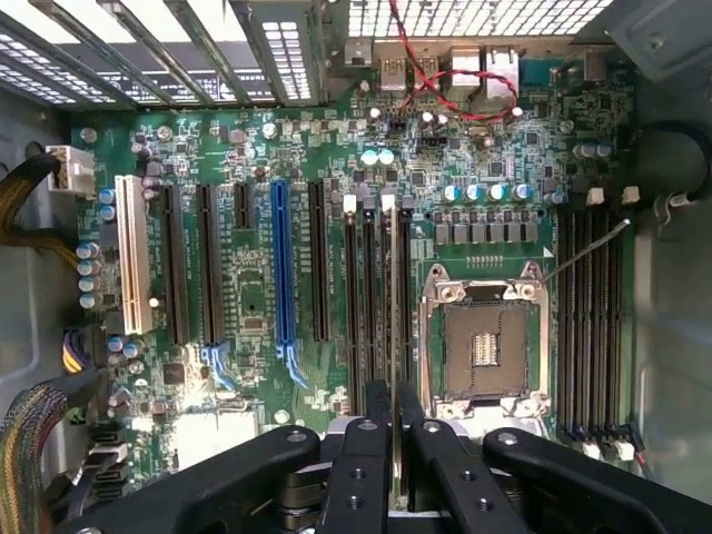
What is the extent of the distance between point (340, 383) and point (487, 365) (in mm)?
88

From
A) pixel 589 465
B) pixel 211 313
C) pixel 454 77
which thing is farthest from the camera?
pixel 211 313

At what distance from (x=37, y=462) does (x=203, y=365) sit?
0.304 feet

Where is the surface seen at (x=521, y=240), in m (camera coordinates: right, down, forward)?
(0.096, -0.018, 0.252)

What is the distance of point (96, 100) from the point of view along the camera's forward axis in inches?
9.03

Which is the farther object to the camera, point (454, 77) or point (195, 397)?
point (195, 397)

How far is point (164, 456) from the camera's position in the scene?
0.26 m

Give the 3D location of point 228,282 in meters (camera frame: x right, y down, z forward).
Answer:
(-0.074, 0.006, 0.254)

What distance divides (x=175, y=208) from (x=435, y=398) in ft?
0.61

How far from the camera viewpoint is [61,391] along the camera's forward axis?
0.604 ft

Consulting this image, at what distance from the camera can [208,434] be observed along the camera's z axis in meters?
0.26

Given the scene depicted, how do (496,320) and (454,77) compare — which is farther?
(496,320)

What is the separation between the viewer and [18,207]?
7.15 inches

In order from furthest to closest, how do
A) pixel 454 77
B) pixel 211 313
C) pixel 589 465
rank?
pixel 211 313 → pixel 454 77 → pixel 589 465

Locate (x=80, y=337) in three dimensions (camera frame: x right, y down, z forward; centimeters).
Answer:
(-14.4, 3.4, 22.7)

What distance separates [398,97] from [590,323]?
176 mm

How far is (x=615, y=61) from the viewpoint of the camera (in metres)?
0.25

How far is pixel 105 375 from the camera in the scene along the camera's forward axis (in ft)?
0.81

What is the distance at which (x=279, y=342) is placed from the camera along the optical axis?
24.8 centimetres

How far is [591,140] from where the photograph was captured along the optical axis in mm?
257

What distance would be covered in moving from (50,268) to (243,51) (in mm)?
158

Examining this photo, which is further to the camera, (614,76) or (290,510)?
(614,76)

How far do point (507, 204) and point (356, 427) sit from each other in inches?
7.43
